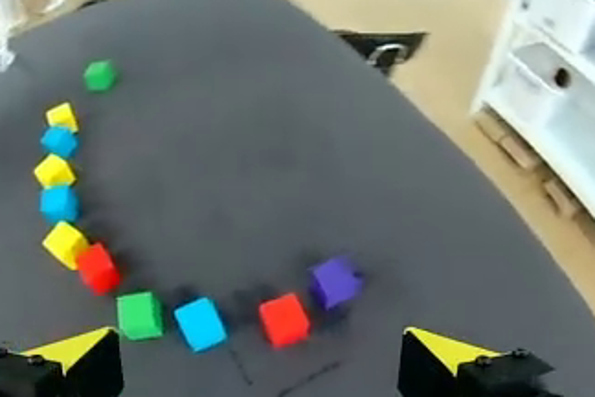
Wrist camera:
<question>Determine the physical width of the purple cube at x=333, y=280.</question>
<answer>37 mm</answer>
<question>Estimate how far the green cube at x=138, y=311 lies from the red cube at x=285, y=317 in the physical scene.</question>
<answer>117 mm</answer>
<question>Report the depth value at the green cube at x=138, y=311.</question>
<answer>288 mm</answer>
